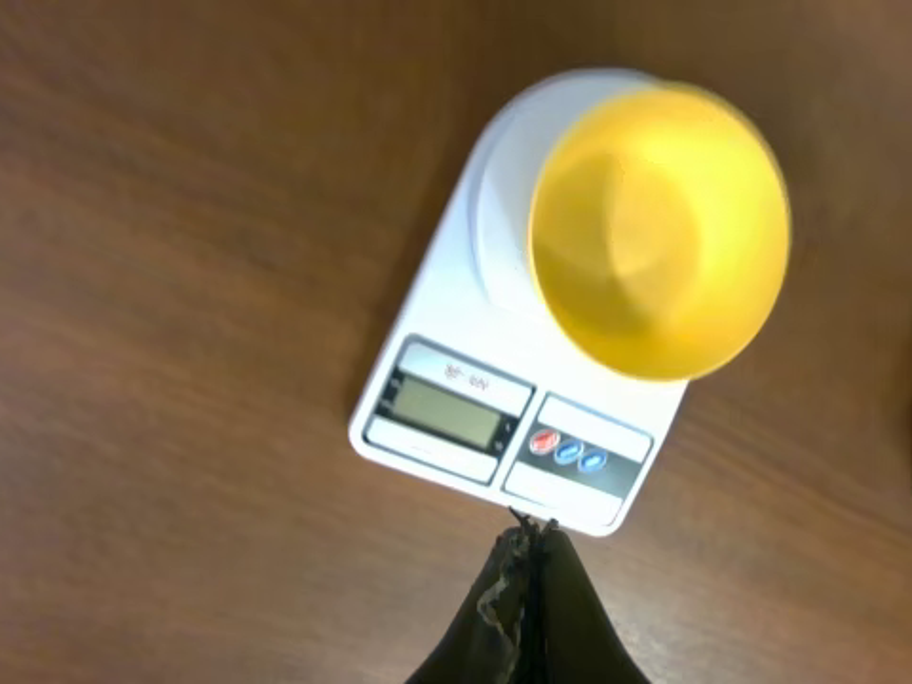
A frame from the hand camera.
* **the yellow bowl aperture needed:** 112 millimeters.
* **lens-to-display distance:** 291 millimeters.
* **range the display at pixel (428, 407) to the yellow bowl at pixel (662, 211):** 144 millimeters.
